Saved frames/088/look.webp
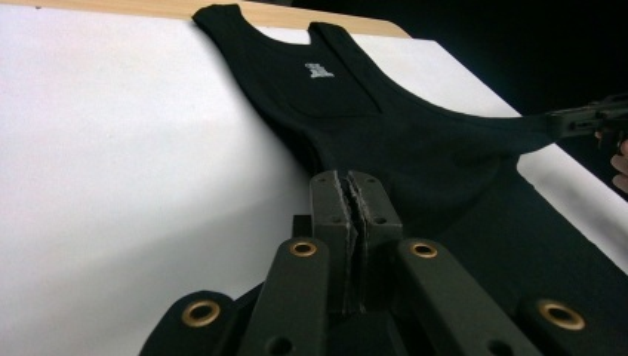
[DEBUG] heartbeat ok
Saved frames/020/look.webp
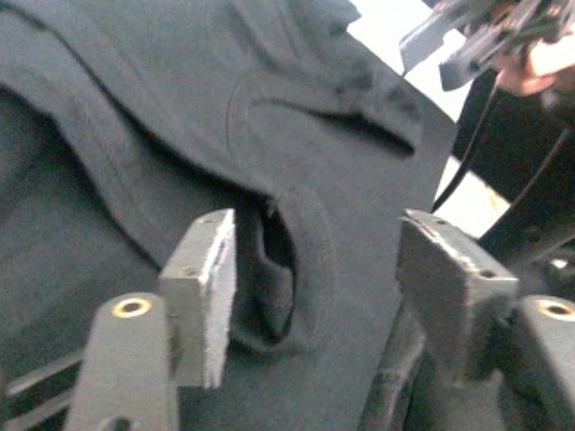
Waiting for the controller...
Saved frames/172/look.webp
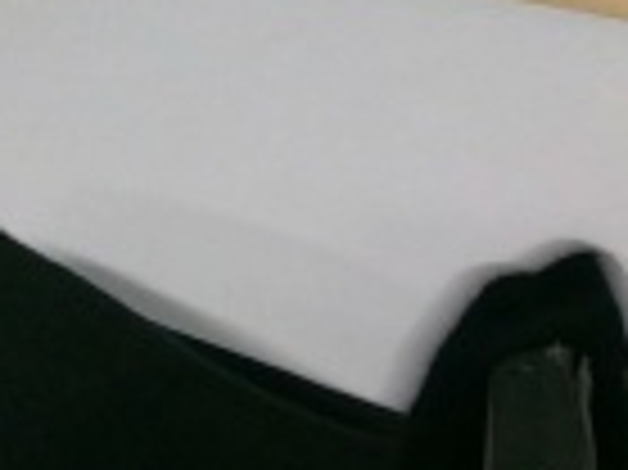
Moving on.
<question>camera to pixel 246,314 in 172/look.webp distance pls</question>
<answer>8.0 inches</answer>
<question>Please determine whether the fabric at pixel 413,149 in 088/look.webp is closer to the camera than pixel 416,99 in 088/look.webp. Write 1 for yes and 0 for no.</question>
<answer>1</answer>
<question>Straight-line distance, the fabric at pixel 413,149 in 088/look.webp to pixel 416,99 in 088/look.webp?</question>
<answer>3.6 inches</answer>
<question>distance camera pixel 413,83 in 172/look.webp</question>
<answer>9.3 inches</answer>
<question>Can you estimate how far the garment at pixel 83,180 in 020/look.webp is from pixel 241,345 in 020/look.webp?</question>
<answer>3.5 inches</answer>
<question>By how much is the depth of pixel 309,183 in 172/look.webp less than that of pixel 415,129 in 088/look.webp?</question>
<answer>3.8 inches</answer>
